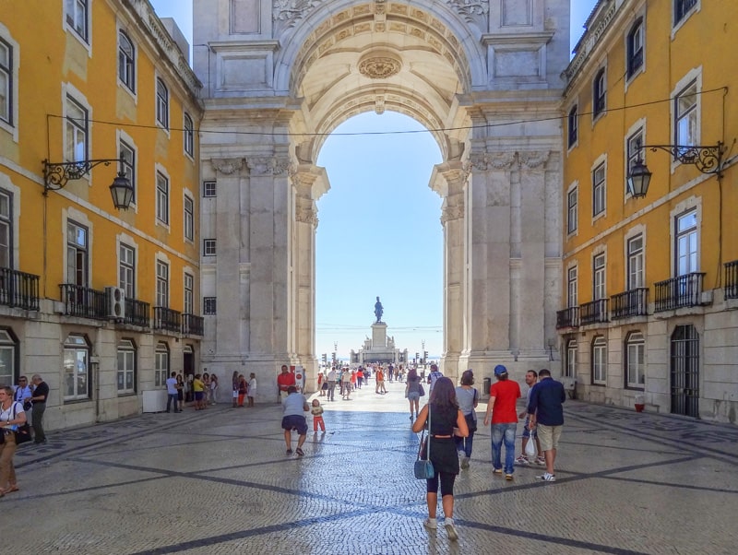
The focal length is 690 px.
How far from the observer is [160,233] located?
23.8 metres

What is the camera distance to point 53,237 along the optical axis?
1591cm

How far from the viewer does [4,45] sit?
14.2 meters

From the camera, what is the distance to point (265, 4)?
29.2m

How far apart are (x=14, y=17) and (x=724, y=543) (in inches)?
614

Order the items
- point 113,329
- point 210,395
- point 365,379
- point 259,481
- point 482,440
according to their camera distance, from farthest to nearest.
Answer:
point 365,379
point 210,395
point 113,329
point 482,440
point 259,481

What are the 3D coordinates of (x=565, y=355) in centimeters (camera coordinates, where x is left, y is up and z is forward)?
(-785, -311, 2753)

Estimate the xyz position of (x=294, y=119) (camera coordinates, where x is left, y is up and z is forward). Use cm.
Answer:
(333, 709, 3095)

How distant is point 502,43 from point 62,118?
60.7 ft

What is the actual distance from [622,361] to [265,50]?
1872 cm

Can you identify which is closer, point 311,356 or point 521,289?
point 521,289

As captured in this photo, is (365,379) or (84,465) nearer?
(84,465)

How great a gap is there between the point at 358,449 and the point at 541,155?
61.2 ft

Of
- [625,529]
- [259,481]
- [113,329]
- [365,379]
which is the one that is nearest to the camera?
[625,529]

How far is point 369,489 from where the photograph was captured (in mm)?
9328

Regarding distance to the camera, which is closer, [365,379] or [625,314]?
[625,314]

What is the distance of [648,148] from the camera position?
19562 millimetres

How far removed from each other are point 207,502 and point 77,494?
6.11ft

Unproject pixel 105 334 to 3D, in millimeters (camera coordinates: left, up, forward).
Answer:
(7124, -1535, 18688)

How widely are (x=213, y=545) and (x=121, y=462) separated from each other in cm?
569

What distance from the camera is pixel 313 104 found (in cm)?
3819

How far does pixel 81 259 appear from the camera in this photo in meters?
17.7

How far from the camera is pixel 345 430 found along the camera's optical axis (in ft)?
54.8
